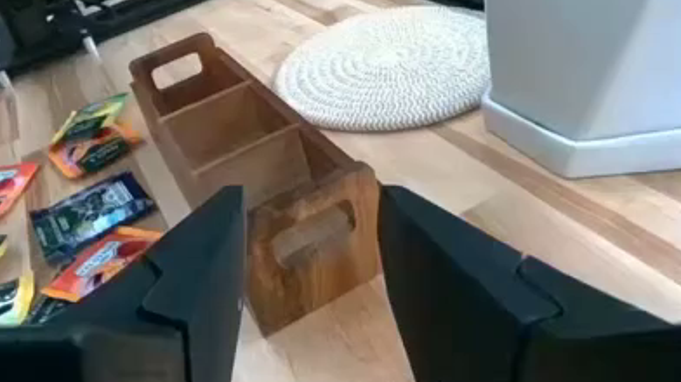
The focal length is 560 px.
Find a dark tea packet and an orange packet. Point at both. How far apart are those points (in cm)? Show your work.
Dark tea packet: pixel (112, 204), depth ≈ 38.5 cm
Orange packet: pixel (120, 247), depth ≈ 33.9 cm
Gap across the image ≈ 2.6 cm
Depth gap = 38.5 - 33.9 = 4.6 cm
Straight-line distance = sqrt(gap across the image^2 + depth gap^2) = sqrt(2.6^2 + 4.6^2) = 5.3 cm
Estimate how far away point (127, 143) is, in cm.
45.8
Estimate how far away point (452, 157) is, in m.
0.34
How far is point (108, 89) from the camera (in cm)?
57.0
